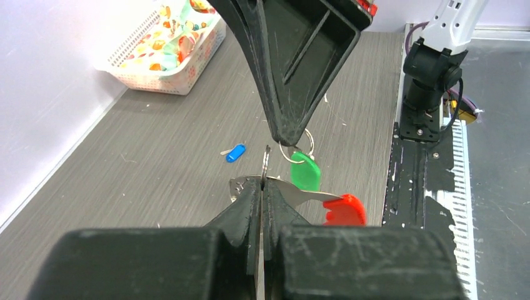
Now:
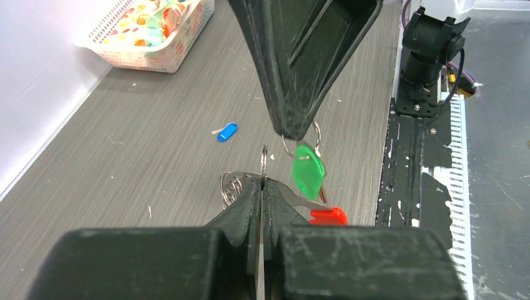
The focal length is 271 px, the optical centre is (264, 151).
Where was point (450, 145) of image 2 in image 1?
[452, 170]
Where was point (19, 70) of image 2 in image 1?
[43, 91]
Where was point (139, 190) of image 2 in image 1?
[149, 207]
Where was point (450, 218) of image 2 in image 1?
[454, 242]
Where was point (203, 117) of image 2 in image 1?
[212, 138]
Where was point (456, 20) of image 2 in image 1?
[452, 52]
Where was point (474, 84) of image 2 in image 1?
[475, 110]
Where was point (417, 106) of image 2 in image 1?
[420, 131]
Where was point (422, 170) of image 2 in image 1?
[426, 193]
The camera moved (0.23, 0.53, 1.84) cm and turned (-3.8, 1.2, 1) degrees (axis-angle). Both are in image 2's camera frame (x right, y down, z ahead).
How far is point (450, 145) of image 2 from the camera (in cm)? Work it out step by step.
Same point in image 1: (452, 170)
Lens distortion: small
Without the rotation = (452, 170) rotated by (3.8, -1.2, -1) degrees = (443, 149)
Parallax in x = 443 - 450 = -7 px, too small to triangulate
Depth by eye: about 46.0 cm
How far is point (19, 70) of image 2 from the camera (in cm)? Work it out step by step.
Same point in image 1: (43, 91)
Lens distortion: small
Without the rotation = (43, 91) rotated by (3.8, -1.2, -1) degrees = (28, 75)
Parallax in x = 28 - 19 = 9 px, too small to triangulate
Depth by eye: about 55.9 cm
